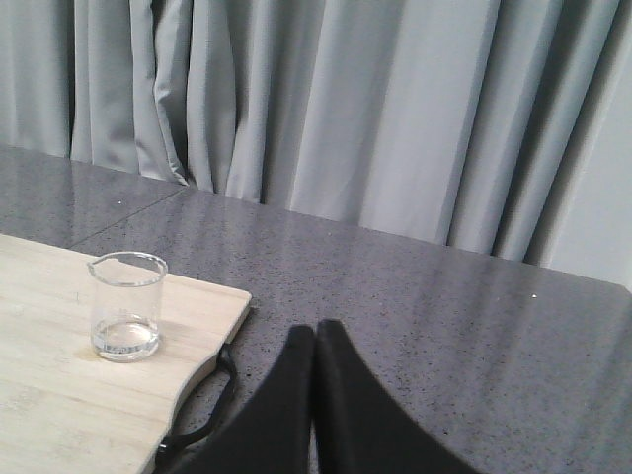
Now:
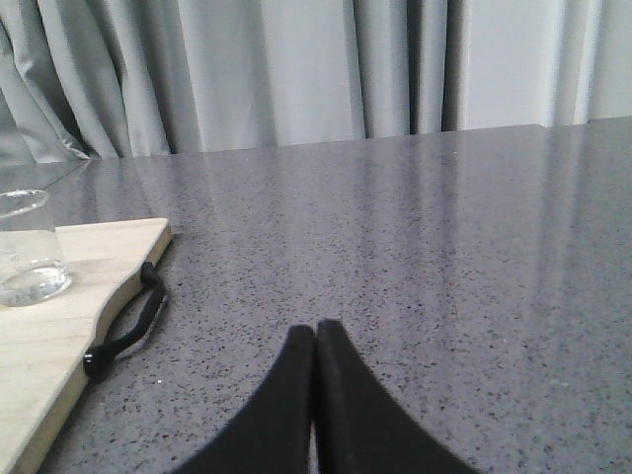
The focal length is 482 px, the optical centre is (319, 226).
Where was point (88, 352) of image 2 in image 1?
[162, 442]
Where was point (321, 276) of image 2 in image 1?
hidden
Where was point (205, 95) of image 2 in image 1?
[309, 161]
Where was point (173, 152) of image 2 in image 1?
[262, 202]
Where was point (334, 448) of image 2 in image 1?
on the gripper
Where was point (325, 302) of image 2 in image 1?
hidden
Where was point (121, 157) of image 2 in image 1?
[216, 193]
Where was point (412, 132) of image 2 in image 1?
[493, 254]
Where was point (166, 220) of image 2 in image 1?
[249, 295]
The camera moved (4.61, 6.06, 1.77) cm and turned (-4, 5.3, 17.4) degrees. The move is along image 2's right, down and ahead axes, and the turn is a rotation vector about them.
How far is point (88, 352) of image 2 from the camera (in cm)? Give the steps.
In image 1: (162, 442)
Lens distortion: small
Without the rotation = (162, 442) rotated by (4, -5.3, -17.4) degrees = (185, 452)
Shift in y = 452 − 352 = 100 px
Pixels from centre = 452 − 226 = 226 px
Depth = (focal length × move down − pixels from centre × move ahead) ÷ shift = (482 × 6.06 − 226 × 1.77) ÷ 100 = (2920.92 − 400.02) ÷ 100 = 2520.9 ÷ 100 = 25.2 cm
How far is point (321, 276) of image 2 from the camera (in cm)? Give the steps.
In image 1: hidden, so can't triangulate
Depth ≈ 34.2 cm
